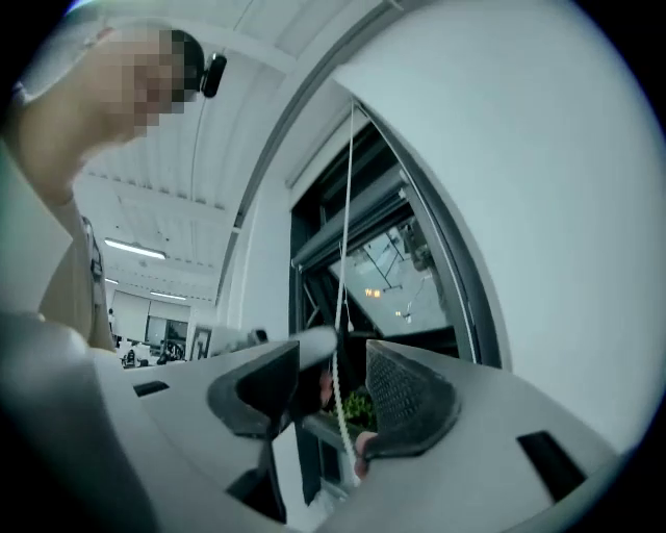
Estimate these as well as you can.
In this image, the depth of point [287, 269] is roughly 35.3 inches.
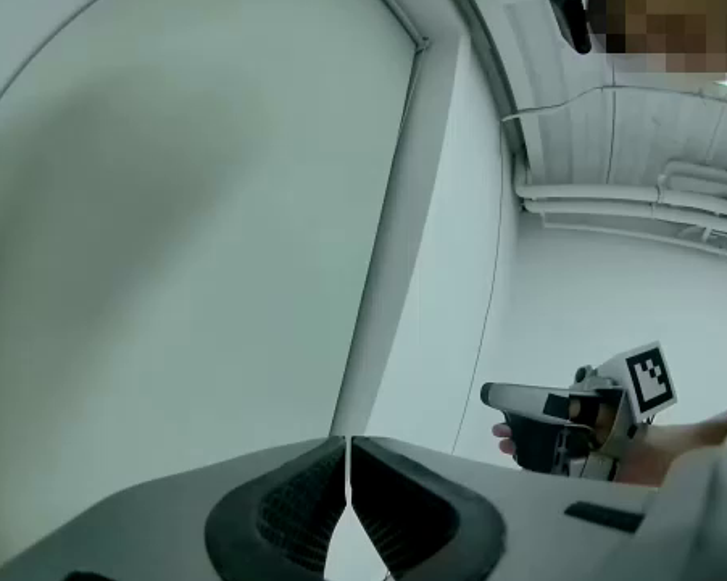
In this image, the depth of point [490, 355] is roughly 52.9 inches.
